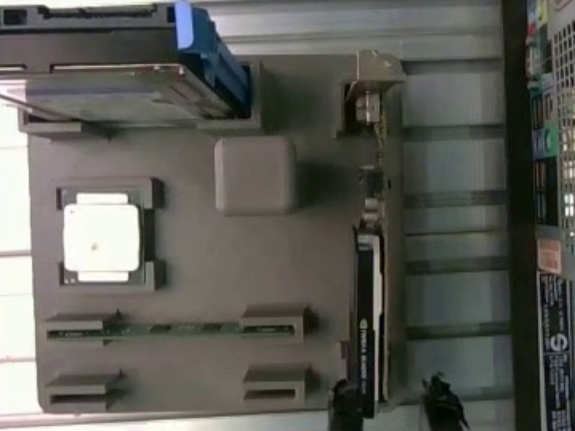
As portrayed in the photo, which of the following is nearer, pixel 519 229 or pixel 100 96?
pixel 100 96

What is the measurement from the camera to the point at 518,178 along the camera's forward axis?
0.352 m

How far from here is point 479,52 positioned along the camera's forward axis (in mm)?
367

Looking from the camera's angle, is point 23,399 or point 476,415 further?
point 23,399

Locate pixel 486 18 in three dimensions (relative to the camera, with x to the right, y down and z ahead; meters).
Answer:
(0.118, -0.118, 0.366)

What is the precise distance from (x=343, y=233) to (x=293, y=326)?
0.062 meters

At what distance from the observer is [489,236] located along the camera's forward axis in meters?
0.369

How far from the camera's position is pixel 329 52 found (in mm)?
375

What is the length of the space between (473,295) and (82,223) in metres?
0.230

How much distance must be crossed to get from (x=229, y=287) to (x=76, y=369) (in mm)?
102

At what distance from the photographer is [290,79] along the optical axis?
1.220ft

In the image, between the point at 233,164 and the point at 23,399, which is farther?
the point at 23,399

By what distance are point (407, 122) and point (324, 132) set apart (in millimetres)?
50

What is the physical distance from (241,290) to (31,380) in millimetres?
139

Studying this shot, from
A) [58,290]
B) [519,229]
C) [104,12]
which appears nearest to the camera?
[104,12]

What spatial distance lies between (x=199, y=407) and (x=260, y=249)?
0.101m

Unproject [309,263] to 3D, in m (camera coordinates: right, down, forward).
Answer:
(0.014, 0.028, 0.374)

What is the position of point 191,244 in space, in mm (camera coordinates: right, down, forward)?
(-55, 17, 379)

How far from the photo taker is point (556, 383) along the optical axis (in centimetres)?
34.9

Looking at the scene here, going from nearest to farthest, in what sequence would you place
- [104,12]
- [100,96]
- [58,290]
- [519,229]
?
[104,12] → [100,96] → [519,229] → [58,290]

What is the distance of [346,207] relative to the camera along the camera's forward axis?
0.371 meters

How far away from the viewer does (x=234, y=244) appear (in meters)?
0.377

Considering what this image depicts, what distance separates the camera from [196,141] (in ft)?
1.238
